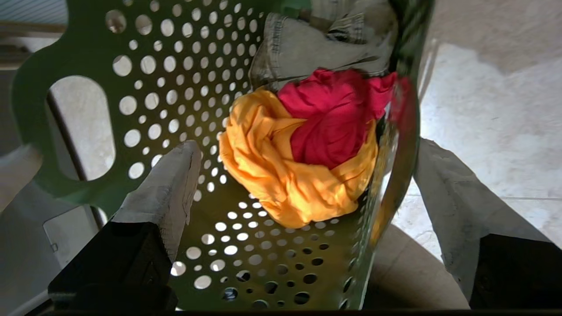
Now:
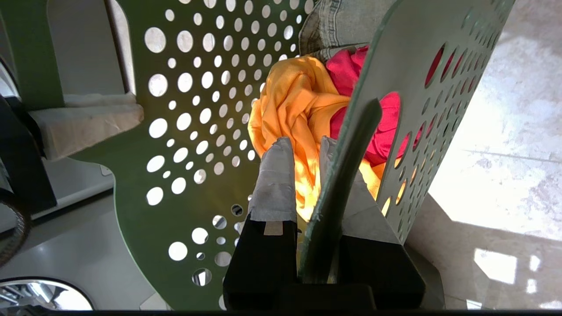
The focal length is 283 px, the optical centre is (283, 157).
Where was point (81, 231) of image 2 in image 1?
out of view
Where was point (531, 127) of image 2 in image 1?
[520, 164]
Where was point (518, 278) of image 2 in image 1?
out of view
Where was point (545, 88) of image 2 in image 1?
[525, 121]
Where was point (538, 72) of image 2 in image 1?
[512, 105]
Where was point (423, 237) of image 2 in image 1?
[428, 295]
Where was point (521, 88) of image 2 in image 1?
[499, 124]
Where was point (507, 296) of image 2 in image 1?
out of view
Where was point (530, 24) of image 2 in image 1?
[491, 57]
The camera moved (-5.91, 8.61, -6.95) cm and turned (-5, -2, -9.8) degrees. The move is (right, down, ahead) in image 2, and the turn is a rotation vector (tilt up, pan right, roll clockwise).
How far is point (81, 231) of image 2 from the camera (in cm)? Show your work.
In image 1: out of view, so can't triangulate
Depth ≈ 97.8 cm
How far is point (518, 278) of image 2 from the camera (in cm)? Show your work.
In image 1: out of view, so can't triangulate
Depth ≈ 54.7 cm
